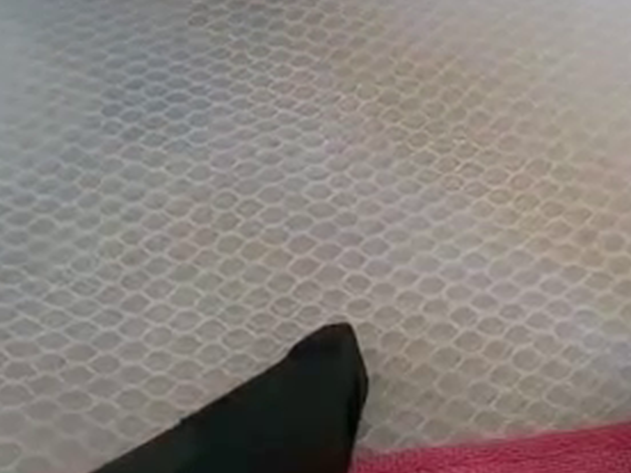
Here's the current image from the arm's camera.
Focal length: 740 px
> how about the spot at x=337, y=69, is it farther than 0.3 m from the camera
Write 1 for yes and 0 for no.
0
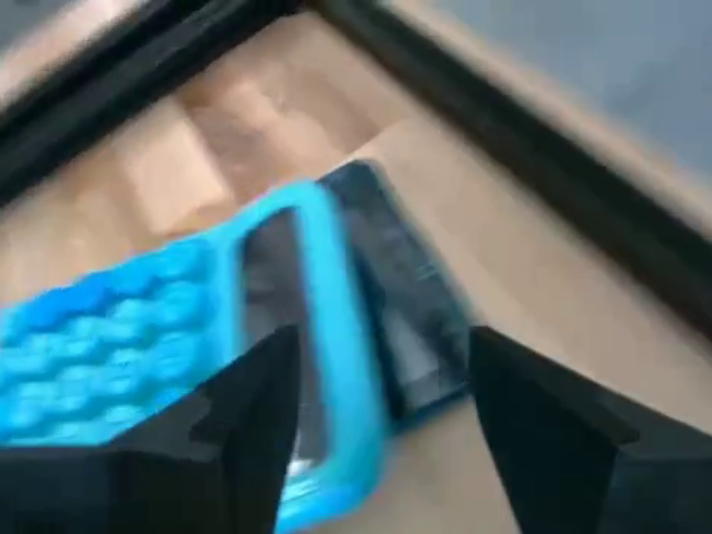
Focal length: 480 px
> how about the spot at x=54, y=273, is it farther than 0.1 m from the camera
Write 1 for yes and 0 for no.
1
